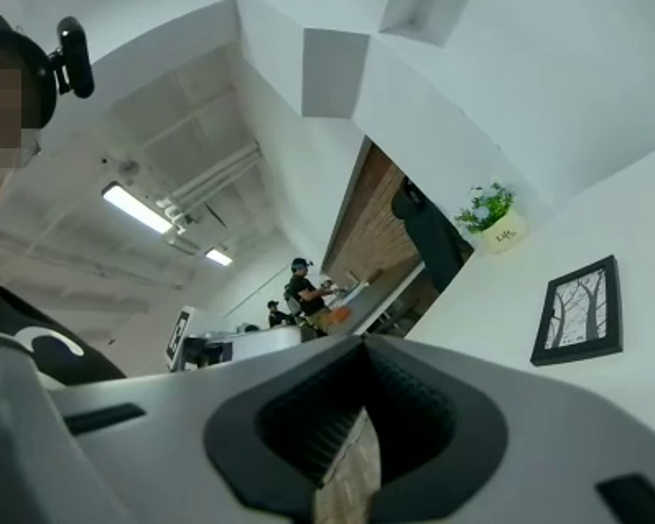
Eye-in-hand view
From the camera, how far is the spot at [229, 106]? approx. 2.28 meters
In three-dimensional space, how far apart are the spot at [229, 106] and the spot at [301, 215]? approx. 1.55 meters
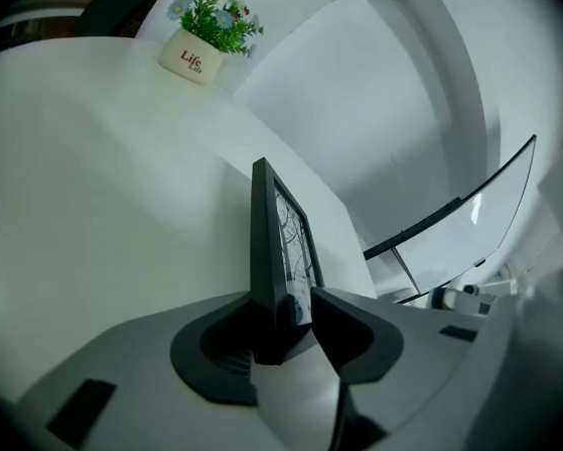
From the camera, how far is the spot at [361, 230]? approx. 0.87 meters
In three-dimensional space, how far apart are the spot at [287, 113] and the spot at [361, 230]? approx. 0.76 meters
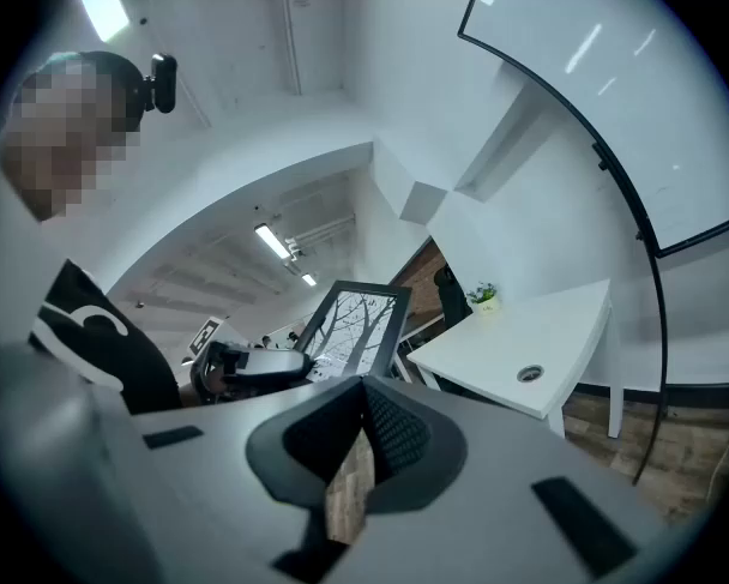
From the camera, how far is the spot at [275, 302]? approx. 5.46 meters
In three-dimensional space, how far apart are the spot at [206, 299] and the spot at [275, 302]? approx. 2.02 meters
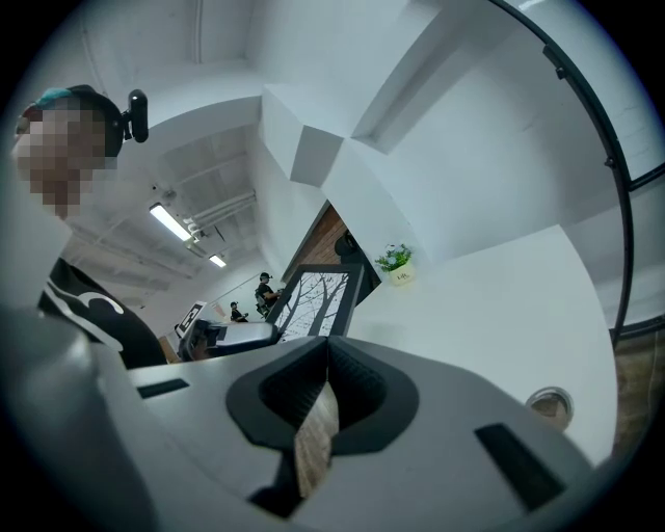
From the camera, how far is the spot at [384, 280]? approx. 0.92 meters
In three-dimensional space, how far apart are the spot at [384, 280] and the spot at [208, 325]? approx. 0.89 meters
